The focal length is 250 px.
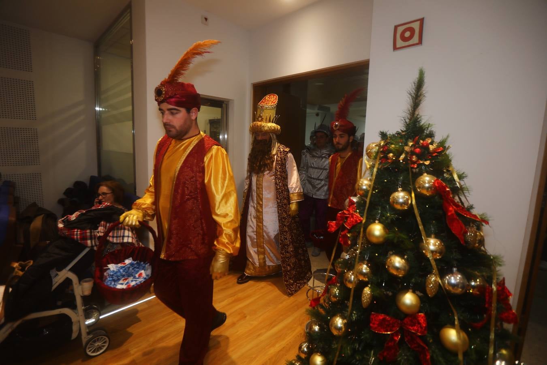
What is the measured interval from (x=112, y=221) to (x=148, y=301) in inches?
39.6

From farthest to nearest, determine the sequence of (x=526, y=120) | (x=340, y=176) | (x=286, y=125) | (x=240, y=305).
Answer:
(x=286, y=125), (x=340, y=176), (x=240, y=305), (x=526, y=120)

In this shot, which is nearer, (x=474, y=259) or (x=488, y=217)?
(x=474, y=259)

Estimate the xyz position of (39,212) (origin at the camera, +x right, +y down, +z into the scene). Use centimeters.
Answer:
(-251, 32, 271)

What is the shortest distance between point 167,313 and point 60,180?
334 cm

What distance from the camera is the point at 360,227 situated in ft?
3.94

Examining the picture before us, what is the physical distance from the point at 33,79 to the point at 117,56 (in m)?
1.40

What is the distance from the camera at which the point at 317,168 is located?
3461 millimetres

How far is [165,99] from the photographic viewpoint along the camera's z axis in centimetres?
140

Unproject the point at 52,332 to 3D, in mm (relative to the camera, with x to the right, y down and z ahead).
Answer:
(-1386, 941, 1587)

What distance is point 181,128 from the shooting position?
1451 mm

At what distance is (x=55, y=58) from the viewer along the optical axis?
388 cm

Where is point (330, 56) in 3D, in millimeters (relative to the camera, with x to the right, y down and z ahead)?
(604, -1330, 2662)

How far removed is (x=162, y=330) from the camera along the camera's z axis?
6.42ft

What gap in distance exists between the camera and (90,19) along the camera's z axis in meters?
3.41

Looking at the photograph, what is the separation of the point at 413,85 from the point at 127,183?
3.36 m

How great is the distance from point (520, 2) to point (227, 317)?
9.28 ft

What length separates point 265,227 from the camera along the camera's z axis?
2.65m

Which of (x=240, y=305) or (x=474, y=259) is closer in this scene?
(x=474, y=259)

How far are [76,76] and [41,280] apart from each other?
388 cm

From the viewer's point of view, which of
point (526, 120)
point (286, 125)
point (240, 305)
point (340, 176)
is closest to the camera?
point (526, 120)

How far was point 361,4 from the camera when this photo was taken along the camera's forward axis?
2.40m

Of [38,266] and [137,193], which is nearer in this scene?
[38,266]
